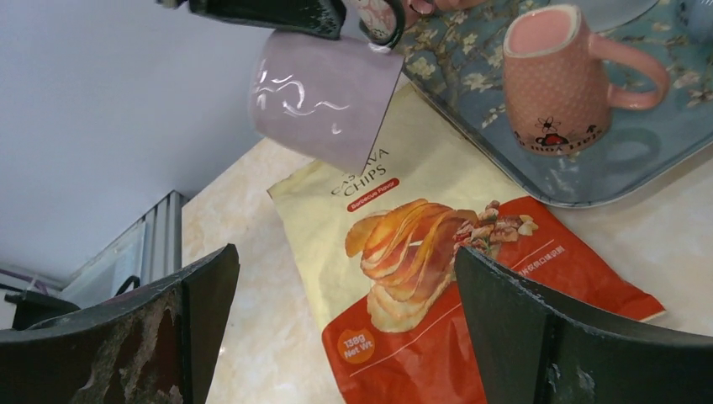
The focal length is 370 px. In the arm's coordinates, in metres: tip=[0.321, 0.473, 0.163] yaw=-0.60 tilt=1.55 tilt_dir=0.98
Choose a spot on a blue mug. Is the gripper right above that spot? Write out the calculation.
Blue mug: pixel (694, 21)
Going straight down, the gripper lands at: (448, 342)
Gap right in the image ≈ 0.222 m
Gap up in the image ≈ 0.192 m
Image right, in the arm's axes = (cos(yaw), sin(yaw)) = (cos(-0.60), sin(-0.60)) = (0.825, -0.565)
Image up, in the arm's axes = (-sin(yaw), cos(yaw)) = (0.565, 0.825)
Move = gap right × image right + gap up × image up = 0.222 × (0.825, -0.565) + 0.192 × (0.565, 0.825) = (0.292, 0.033) m
New position = tip + move = (0.321, 0.473) + (0.292, 0.033) = (0.613, 0.506) m
Length of the move = √(0.292² + 0.033²) = 0.294 m
Lined up (within 0.02 m)? 0.294 ≥ 0.02, so no
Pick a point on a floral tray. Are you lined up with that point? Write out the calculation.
Floral tray: pixel (451, 44)
Going straight down, the gripper lands at: (448, 342)
Gap right in the image ≈ 0.060 m
Gap up in the image ≈ 0.312 m
Image right, in the arm's axes = (cos(yaw), sin(yaw)) = (cos(-0.60), sin(-0.60)) = (0.825, -0.565)
Image up, in the arm's axes = (-sin(yaw), cos(yaw)) = (0.565, 0.825)
Move = gap right × image right + gap up × image up = 0.060 × (0.825, -0.565) + 0.312 × (0.565, 0.825) = (0.226, 0.223) m
New position = tip + move = (0.321, 0.473) + (0.226, 0.223) = (0.547, 0.696) m
Length of the move = √(0.226² + 0.223²) = 0.317 m
Lined up (within 0.02 m)? 0.317 ≥ 0.02, so no
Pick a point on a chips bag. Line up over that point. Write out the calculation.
Chips bag: pixel (379, 225)
Going straight down, the gripper lands at: (448, 342)
Gap right in the image ≈ -0.038 m
Gap up in the image ≈ 0.099 m
Image right, in the arm's axes = (cos(yaw), sin(yaw)) = (cos(-0.60), sin(-0.60)) = (0.825, -0.565)
Image up, in the arm's axes = (-sin(yaw), cos(yaw)) = (0.565, 0.825)
Move = gap right × image right + gap up × image up = -0.038 × (0.825, -0.565) + 0.099 × (0.565, 0.825) = (0.025, 0.103) m
New position = tip + move = (0.321, 0.473) + (0.025, 0.103) = (0.346, 0.576) m
Length of the move = √(0.025² + 0.103²) = 0.106 m
Lined up already (within 0.02 m)? 0.106 ≥ 0.02, so no
